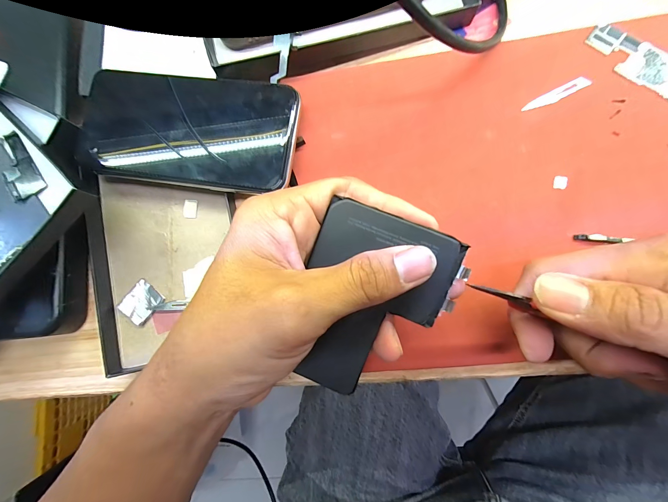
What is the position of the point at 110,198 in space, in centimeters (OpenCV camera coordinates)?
(-15.8, -3.7, 20.9)

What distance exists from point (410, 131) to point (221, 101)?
0.392 ft

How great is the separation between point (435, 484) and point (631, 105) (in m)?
0.375

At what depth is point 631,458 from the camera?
1.018ft

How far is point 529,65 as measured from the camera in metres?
0.183

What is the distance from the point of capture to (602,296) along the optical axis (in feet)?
0.358

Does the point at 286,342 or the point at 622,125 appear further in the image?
the point at 622,125

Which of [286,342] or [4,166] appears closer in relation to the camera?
[286,342]

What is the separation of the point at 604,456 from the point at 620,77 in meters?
0.376

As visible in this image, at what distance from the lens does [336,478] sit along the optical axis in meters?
0.289

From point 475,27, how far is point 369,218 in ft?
0.550

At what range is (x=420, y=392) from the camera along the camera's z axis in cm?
29.8

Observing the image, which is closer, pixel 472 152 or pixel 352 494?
pixel 472 152

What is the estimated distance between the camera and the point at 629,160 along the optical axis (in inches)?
6.78

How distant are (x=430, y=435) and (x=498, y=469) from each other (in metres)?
0.094

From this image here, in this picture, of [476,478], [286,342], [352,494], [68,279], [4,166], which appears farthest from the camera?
[476,478]

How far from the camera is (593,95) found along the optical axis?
17.8cm

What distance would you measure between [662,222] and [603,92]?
83 mm

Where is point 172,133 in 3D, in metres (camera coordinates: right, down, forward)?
(-0.099, -0.072, 0.181)

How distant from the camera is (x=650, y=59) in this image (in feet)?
0.575

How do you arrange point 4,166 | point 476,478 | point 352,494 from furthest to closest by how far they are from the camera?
point 476,478 → point 352,494 → point 4,166

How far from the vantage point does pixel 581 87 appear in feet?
0.588

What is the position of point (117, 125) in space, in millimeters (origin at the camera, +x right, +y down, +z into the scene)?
(-135, -78, 184)
